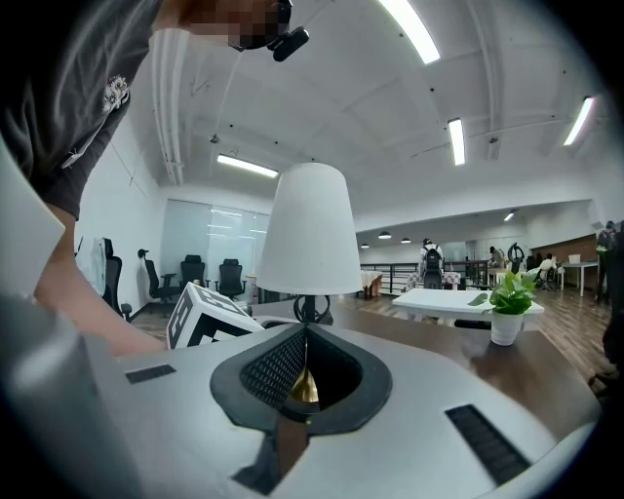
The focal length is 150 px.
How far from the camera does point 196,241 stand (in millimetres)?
2968

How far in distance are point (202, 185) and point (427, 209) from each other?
20.217 ft

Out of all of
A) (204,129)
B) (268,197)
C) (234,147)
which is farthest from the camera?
(268,197)

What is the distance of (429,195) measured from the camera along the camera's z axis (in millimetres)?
3448

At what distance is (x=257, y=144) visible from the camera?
286.9 cm

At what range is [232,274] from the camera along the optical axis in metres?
3.206

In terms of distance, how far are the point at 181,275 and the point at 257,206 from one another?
2.650 meters

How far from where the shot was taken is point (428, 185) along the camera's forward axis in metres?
3.429

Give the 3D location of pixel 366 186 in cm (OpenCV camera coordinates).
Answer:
(199.9, -224.7, 491.9)

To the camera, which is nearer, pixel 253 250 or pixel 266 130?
pixel 266 130

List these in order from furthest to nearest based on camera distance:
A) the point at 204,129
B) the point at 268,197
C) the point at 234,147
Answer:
1. the point at 268,197
2. the point at 234,147
3. the point at 204,129

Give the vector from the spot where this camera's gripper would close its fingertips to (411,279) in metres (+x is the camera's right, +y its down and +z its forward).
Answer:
(2.240, 0.629, 2.739)

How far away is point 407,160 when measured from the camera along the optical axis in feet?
10.664

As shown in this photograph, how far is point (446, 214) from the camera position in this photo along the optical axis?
10.373 ft

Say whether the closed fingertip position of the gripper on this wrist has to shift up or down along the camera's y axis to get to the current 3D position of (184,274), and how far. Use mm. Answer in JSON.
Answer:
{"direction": "down", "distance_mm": 508}

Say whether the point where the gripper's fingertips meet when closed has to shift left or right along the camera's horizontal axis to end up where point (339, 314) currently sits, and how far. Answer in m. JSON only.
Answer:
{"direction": "right", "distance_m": 0.190}

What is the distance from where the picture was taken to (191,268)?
8.909 feet

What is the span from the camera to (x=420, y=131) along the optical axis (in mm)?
2229

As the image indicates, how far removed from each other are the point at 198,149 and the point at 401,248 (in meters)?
7.502

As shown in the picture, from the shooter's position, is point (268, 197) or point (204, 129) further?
point (268, 197)

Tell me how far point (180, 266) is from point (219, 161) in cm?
236.1

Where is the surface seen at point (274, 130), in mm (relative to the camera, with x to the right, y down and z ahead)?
(-801, -2601, 2665)

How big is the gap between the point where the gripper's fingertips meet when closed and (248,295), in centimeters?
392.0

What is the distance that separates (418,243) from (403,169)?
2.875m

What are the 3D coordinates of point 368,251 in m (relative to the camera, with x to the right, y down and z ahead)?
(2.541, 0.156, 6.292)

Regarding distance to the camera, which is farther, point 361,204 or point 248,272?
point 361,204

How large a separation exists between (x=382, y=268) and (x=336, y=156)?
4186mm
